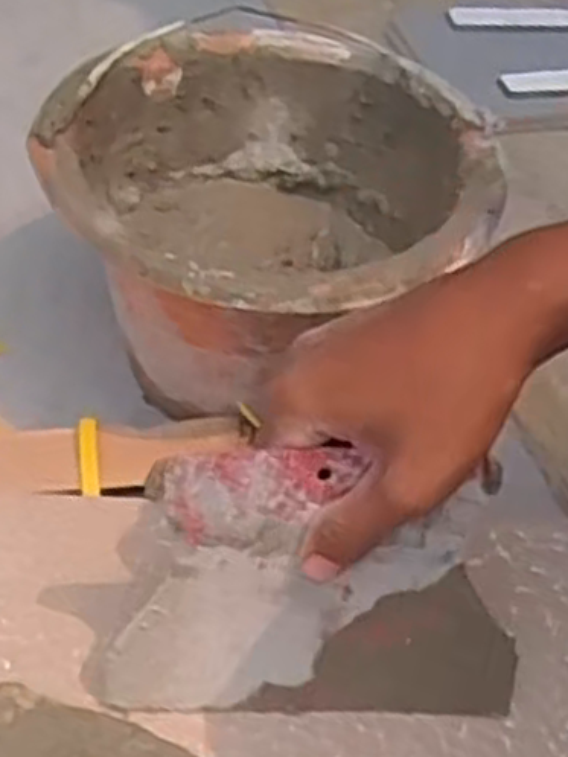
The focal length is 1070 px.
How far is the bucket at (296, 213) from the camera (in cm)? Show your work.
Edges: (111, 301), (492, 113)
Actual span ≈ 24.6 cm
Span in the image = sqrt((492 - 111)^2 + (301 - 113)^2) = 425 px
Distance = focal length * actual span / span in the image = 1070 * 24.6 / 425 = 61.9 cm
